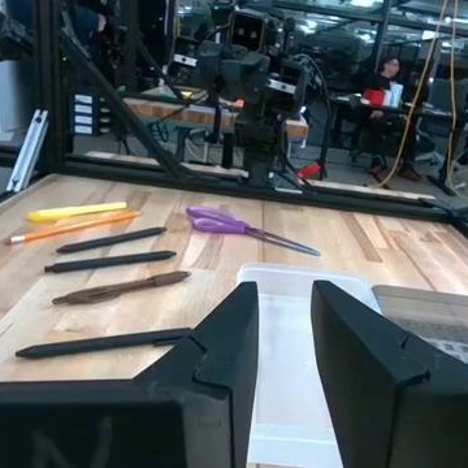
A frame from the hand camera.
- approach-axis distance from the gripper tips to the black pen at pixel [107, 343]: 18.8 cm
- fingertip centering move for the black pen at pixel [107, 343]: 12.8 cm to the left and 14.4 cm down
